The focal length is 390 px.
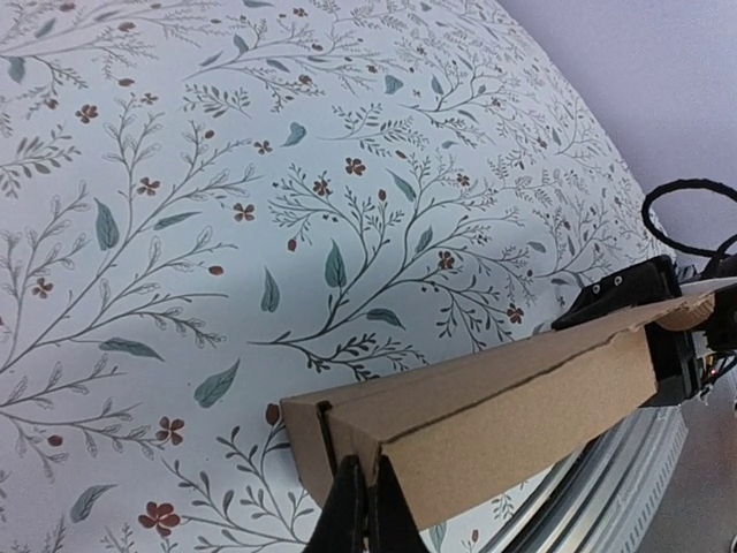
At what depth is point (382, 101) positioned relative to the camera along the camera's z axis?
0.327m

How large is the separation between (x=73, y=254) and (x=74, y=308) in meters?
0.031

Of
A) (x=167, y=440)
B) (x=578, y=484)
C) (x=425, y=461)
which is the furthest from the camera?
(x=578, y=484)

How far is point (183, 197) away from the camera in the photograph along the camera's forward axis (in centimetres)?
21.7

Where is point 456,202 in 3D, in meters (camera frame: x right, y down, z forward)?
(0.075, -0.056, 0.314)

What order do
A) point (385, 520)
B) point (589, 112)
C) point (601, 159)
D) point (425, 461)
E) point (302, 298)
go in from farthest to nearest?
point (589, 112) → point (601, 159) → point (302, 298) → point (425, 461) → point (385, 520)

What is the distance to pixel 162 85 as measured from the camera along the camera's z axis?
239 mm

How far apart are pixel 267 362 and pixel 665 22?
0.774 m

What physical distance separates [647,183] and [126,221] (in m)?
0.770

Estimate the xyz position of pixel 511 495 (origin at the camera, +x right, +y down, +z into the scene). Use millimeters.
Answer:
(102, 157, 230)

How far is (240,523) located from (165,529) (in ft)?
0.127

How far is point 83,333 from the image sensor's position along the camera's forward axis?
16.5 centimetres

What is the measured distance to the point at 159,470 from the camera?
0.157 meters

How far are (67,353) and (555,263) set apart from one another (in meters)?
0.386

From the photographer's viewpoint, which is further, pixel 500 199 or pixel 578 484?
pixel 500 199

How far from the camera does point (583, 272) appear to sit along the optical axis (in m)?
0.363

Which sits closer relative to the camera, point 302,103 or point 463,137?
point 302,103

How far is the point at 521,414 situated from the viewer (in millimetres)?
135

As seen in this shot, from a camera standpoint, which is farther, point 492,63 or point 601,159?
point 601,159

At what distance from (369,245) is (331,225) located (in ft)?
0.094

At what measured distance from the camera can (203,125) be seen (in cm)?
24.1

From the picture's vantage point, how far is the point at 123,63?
0.230 m

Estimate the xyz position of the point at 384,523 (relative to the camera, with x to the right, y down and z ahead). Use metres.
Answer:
(0.003, 0.047, 0.062)
